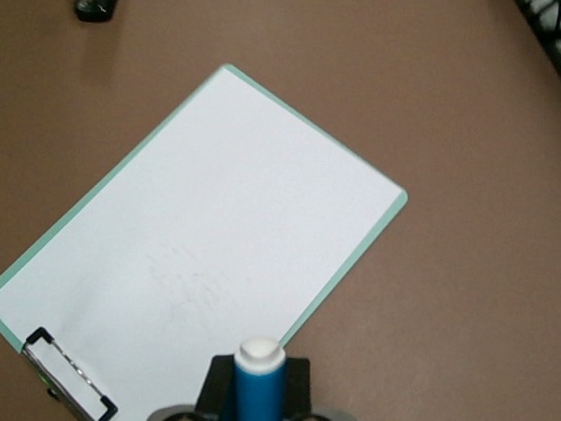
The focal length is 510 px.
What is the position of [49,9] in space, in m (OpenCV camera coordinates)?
(-0.247, -0.215, 0.545)

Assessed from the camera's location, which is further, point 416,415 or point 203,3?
point 203,3

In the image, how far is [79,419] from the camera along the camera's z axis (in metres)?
0.390

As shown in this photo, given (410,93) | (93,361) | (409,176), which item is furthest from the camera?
(410,93)

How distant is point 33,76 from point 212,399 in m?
0.482

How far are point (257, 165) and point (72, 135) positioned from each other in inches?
7.17

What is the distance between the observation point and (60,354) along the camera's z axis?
0.404 metres

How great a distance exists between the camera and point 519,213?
417 millimetres

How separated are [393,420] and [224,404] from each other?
275mm

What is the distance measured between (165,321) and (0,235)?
0.176m

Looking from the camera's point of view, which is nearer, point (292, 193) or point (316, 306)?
point (316, 306)

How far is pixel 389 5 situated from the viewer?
505mm

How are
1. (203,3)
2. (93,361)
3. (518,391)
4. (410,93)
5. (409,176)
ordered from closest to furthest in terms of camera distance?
(518,391) < (93,361) < (409,176) < (410,93) < (203,3)

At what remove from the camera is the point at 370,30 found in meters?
0.497

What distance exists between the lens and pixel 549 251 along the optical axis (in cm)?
40.3

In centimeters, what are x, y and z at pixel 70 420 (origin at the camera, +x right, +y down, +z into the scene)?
(-16.1, 16.0, 39.2)

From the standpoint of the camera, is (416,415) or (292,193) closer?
(416,415)

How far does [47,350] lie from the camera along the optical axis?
1.339ft

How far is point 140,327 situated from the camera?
16.13 inches

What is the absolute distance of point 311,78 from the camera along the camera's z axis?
482 millimetres

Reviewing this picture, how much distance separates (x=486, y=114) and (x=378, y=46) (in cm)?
12.3

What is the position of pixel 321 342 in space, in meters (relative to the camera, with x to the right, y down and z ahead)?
(0.032, 0.103, 0.394)

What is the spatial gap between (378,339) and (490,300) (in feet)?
0.309
